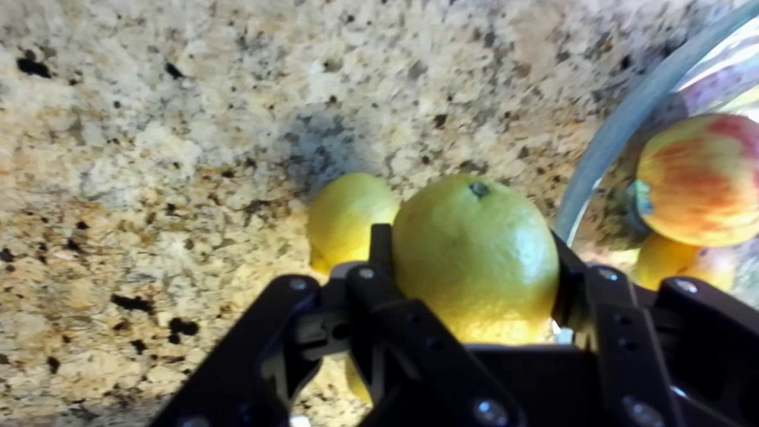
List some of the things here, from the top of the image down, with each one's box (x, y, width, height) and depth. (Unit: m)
clear glass bowl: [555, 0, 204, 308]; 0.293 m
red yellow apple: [635, 114, 124, 133]; 0.249 m
yellow lemon: [307, 173, 91, 102]; 0.256 m
yellow lemon: [635, 234, 102, 57]; 0.302 m

